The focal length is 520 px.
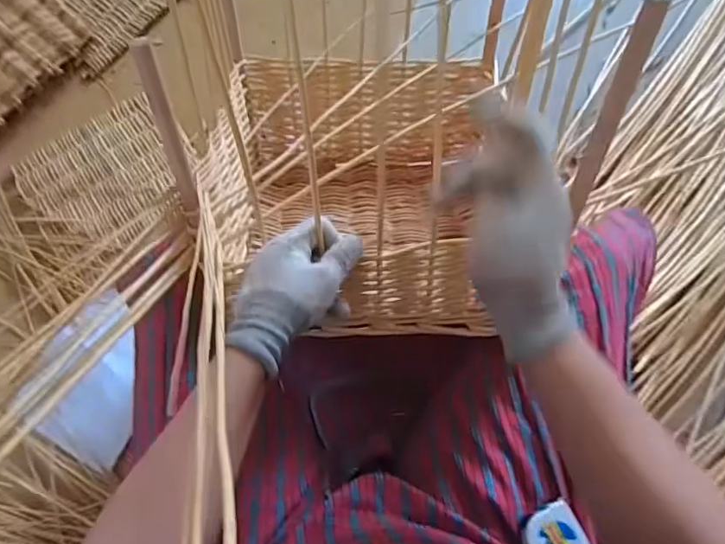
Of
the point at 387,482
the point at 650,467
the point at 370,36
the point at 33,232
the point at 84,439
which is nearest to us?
the point at 650,467

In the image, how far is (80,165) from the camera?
0.941 meters

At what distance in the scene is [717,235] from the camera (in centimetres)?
90.5

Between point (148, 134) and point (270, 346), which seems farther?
point (148, 134)

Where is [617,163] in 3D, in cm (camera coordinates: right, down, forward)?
(43.1, -18.0, 96.6)

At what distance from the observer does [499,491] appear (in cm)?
46.5

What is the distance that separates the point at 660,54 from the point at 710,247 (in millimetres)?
385

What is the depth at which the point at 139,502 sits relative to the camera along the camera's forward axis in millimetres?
307

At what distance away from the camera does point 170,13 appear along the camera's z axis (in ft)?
3.437

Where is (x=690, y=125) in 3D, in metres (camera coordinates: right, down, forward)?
(0.564, -0.247, 1.001)

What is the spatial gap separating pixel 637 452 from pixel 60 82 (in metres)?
1.122

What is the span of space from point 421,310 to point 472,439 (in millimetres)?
134

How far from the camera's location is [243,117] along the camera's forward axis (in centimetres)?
64.7

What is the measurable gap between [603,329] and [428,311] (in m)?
0.162

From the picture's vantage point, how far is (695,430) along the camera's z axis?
0.825 meters

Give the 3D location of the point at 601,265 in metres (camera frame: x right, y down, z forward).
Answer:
(0.227, -0.003, 0.530)

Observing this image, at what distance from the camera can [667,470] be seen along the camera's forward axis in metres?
0.352

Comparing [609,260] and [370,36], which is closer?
[609,260]

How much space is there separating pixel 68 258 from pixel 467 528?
0.808 m

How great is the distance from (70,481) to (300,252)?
0.677 metres

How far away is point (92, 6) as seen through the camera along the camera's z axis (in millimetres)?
1027

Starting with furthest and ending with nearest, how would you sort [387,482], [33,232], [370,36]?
[33,232]
[370,36]
[387,482]

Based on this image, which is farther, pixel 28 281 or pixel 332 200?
pixel 28 281
